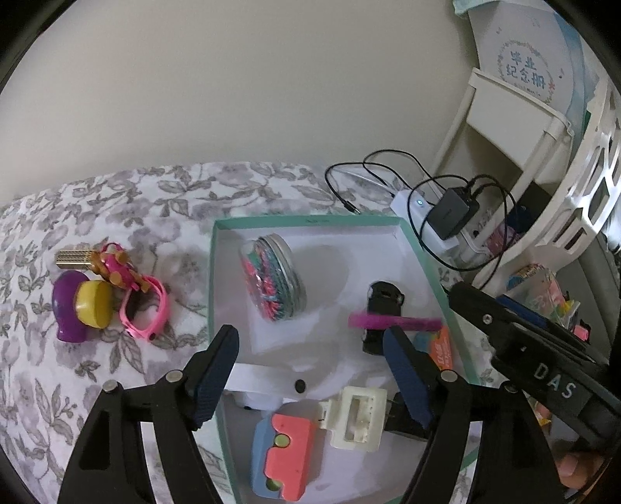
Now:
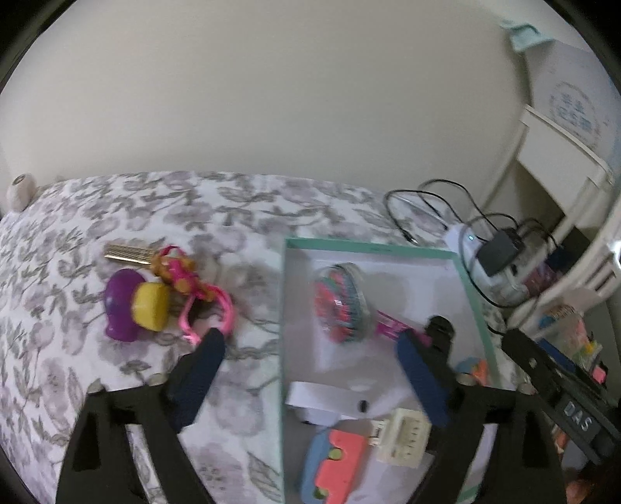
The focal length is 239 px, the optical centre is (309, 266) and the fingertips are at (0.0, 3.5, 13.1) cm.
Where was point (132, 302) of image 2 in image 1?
[75, 302]
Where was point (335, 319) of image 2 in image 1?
[261, 294]
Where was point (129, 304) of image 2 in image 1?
[73, 305]
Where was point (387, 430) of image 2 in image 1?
[335, 411]
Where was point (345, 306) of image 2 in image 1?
[268, 278]
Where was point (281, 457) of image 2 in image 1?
[228, 447]
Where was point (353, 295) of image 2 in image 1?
[275, 266]
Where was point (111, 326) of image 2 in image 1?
[61, 329]
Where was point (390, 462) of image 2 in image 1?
[345, 447]
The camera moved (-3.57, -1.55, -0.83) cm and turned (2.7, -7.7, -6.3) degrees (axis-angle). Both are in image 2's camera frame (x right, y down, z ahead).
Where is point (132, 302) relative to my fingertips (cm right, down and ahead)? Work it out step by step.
Match in image 1: (75, 302)
Lens distortion: too large to triangulate
Depth by eye ≈ 16.7 cm
Right of the camera ≈ -15.6 cm
Down from the camera ≈ 3.2 cm
From the fingertips = (right, down, depth) − fingertips = (-15.6, 3.2, 16.7) − (0.0, 3.5, 13.1) = (-15.6, -0.3, 3.6) cm
Would closing now pinch that exact spot? no
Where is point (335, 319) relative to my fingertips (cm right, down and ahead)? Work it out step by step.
Match in image 1: (261, 294)
Lens distortion: small
Corrected for the turn = (261, 294) rotated by (-2.7, 7.7, 6.3) degrees = (290, 301)
Shift in x = 290 − 335 = -45 px
Pixels from centre = 290 − 309 = -19 px
Depth = (focal length × move right − pixels from centre × move ahead) / shift = (239 × (-3.57) − (-19) × (-0.83)) / (-45) = (-853.23 − 15.77) / (-45) = -869 / (-45) = 19.3 cm
Right of the camera ≈ 2.2 cm
Down from the camera ≈ 4.4 cm
From the fingertips = (right, down, depth) − fingertips = (2.2, 4.4, 19.3) − (0.0, 3.5, 13.1) = (2.2, 0.9, 6.2) cm
Would closing now pinch that exact spot? no
